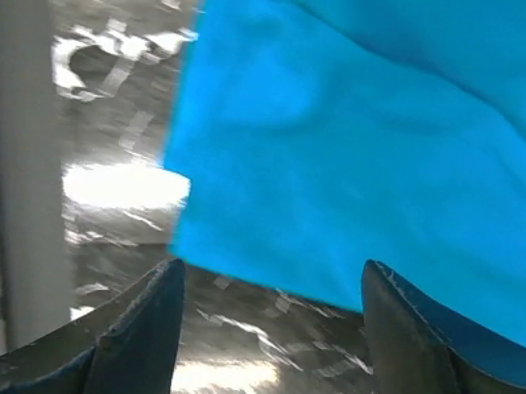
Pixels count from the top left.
How far ahead, along the approach direction, is the fabric at (463,115) from the gripper fingers?
1) 158 millimetres 2) 82 millimetres
2) 82 millimetres
How far does the fabric at (463,115) sit to either side of the jaws?
1) left 78 millimetres 2) right 78 millimetres
2) right 78 millimetres
